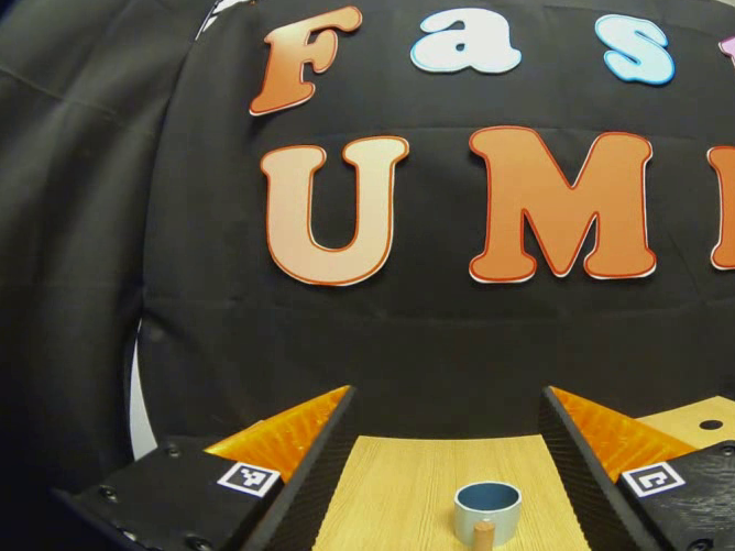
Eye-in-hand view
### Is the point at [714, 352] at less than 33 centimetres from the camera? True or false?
False

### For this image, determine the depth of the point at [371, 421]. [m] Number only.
0.714

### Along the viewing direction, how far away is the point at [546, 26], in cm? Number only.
54.6

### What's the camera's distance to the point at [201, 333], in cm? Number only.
80.3

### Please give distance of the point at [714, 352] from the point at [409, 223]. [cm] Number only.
72.2

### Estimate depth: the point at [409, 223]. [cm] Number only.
66.2

